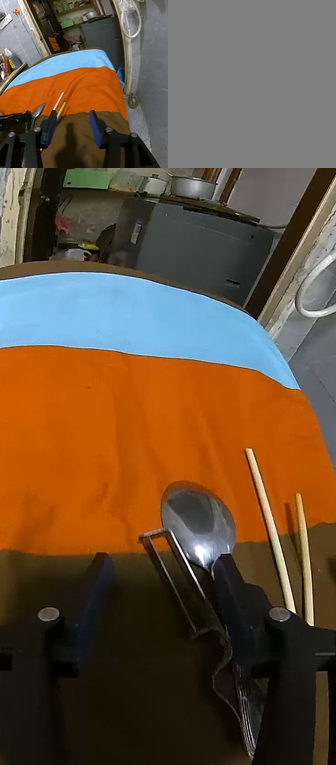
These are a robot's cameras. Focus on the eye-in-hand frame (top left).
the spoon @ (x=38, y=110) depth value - 17.5 centimeters.
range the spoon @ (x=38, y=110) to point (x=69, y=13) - 203.5 centimeters.
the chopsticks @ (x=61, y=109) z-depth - 17.2 centimeters.
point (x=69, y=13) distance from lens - 144.1 centimeters.
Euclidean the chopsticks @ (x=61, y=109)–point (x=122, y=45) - 83.4 centimeters.
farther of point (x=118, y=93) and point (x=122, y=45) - Point (x=122, y=45).
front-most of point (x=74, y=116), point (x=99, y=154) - Point (x=99, y=154).
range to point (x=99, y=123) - 9.0 centimeters.
